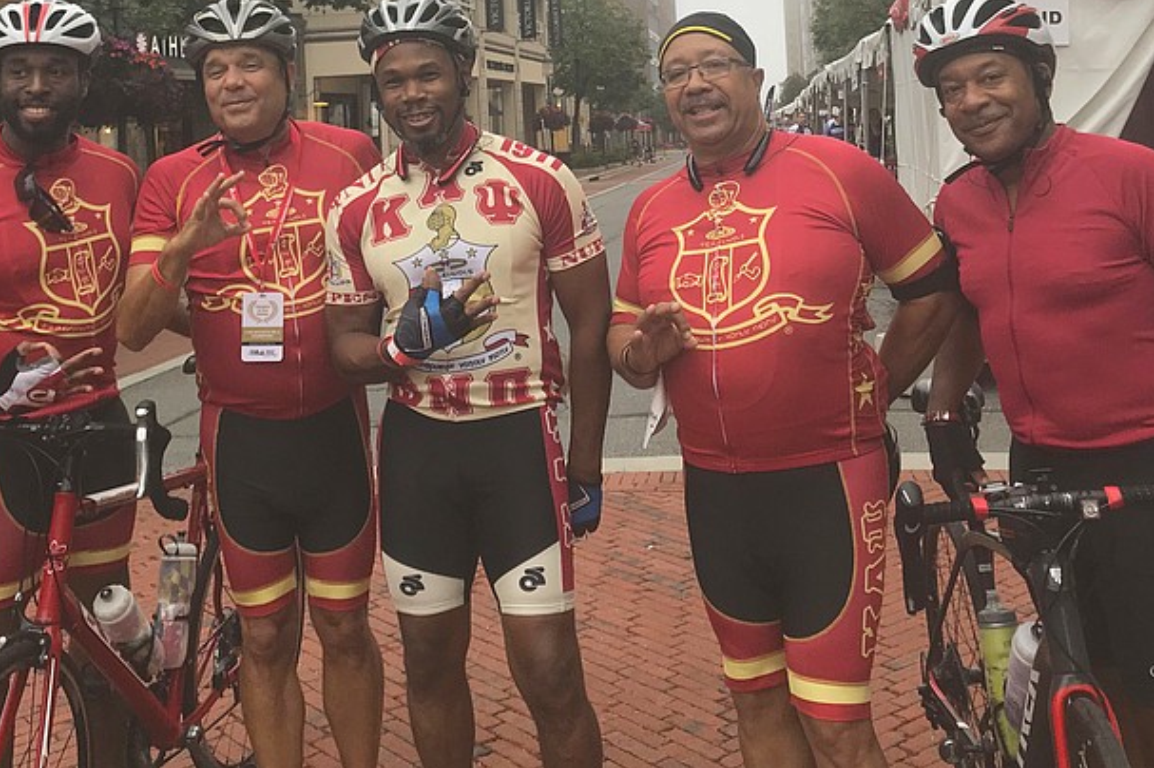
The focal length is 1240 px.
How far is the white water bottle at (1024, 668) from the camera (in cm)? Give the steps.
Endpoints: (1028, 618), (1017, 730)
Actual span ~ 25.7 cm
Span in the image = sqrt((1028 - 1017)**2 + (730 - 618)**2) = 113 px
Distance = focal length * actual span / span in the image = 1240 * 25.7 / 113 = 282.0 cm
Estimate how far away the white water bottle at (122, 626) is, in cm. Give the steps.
Endpoints: (102, 589), (153, 677)
Actual span ~ 28.2 cm
Span in the image = sqrt((153 - 102)**2 + (677 - 589)**2) = 102 px
Distance = focal length * actual span / span in the image = 1240 * 28.2 / 102 = 342.8 cm
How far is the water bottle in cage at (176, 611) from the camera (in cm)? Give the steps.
Endpoints: (181, 538), (169, 670)
Actual span ~ 39.6 cm
Span in the image = sqrt((181 - 169)**2 + (670 - 538)**2) = 133 px
Distance = focal length * actual span / span in the image = 1240 * 39.6 / 133 = 369.2 cm
